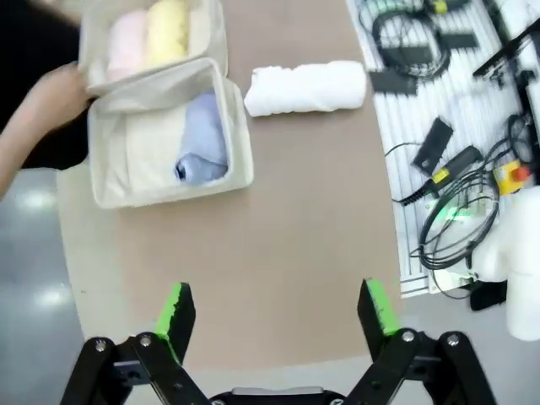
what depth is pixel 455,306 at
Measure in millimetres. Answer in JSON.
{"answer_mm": 1220}
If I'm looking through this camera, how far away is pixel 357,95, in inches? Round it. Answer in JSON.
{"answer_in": 20}
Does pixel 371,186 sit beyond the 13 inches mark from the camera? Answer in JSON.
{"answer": true}
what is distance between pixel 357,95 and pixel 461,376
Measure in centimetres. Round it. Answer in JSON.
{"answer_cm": 52}
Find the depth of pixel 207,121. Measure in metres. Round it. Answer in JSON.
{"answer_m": 0.51}
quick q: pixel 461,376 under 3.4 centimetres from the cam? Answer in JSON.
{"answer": false}
